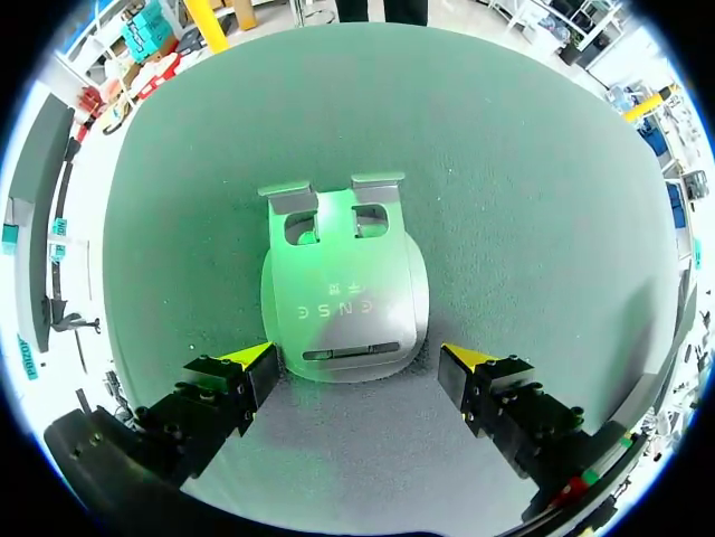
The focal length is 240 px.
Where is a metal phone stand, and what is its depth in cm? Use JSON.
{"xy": [343, 297], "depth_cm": 9.5}
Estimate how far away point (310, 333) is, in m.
0.094
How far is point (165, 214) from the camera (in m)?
0.112
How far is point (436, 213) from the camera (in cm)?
11.9
